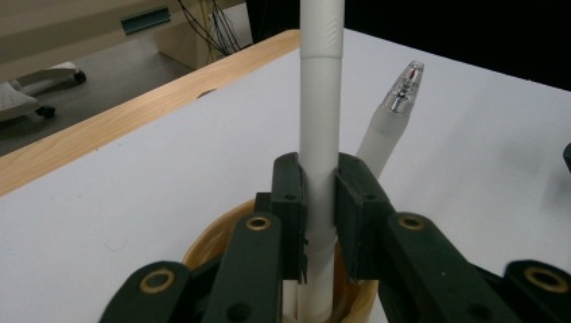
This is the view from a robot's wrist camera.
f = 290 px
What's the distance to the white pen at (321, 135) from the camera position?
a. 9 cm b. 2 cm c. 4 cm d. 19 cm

a. 9 cm

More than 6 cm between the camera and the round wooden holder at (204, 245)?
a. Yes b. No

a. Yes

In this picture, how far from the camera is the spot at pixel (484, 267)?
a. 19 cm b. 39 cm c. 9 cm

a. 19 cm

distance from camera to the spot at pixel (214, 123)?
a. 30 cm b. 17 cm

a. 30 cm

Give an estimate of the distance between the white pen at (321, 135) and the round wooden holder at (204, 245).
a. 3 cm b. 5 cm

b. 5 cm

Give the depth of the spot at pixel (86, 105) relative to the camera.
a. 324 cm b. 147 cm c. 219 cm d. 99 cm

b. 147 cm

